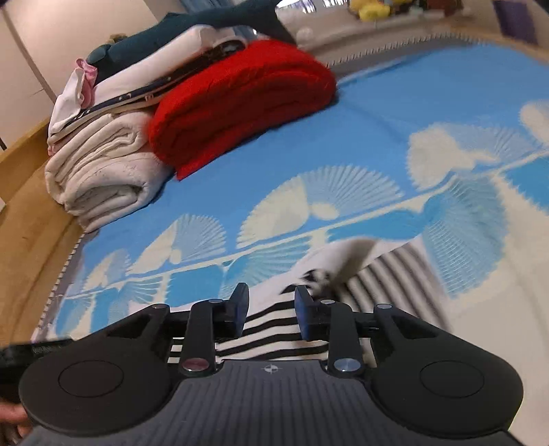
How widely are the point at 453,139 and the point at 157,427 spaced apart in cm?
50.1

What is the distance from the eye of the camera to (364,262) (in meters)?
0.26

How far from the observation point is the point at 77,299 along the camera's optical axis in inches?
23.97

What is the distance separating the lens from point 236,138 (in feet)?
2.36

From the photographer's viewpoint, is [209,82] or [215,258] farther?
[209,82]

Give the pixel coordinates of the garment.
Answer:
[268,326]

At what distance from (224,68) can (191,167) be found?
32.4 centimetres

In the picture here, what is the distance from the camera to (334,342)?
6.8 cm

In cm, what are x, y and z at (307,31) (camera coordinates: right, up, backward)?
(15.9, 90.5, -90.1)

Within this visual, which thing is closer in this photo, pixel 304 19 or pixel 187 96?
pixel 187 96

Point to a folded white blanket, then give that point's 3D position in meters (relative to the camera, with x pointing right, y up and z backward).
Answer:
(100, 178), at (-0.602, 0.180, -0.736)

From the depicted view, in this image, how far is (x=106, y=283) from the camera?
22.47 inches

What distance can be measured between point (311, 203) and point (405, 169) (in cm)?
16.5

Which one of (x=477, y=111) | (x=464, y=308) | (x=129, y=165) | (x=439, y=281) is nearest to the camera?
(x=464, y=308)

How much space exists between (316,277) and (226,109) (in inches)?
22.72

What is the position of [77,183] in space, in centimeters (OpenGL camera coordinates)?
(-74.5, 17.9, -76.2)

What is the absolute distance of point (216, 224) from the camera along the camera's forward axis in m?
0.51

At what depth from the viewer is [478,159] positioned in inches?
11.60

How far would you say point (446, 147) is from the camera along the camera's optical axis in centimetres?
34.3
